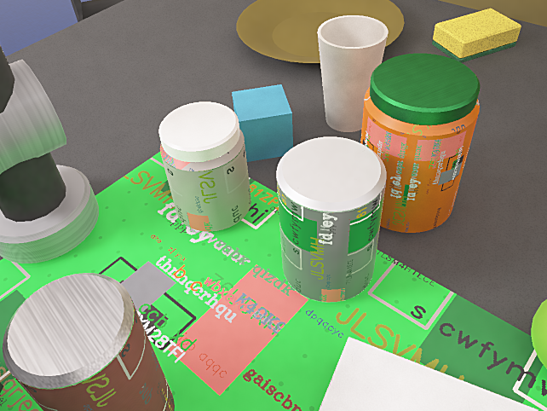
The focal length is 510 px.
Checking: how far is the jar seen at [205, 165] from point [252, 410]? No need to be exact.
18 centimeters.

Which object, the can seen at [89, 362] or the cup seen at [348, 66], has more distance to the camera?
The cup.

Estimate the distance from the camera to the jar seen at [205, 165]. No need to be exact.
40 centimeters.

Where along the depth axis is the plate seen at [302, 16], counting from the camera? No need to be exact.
74 centimeters.

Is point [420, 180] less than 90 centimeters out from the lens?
Yep.

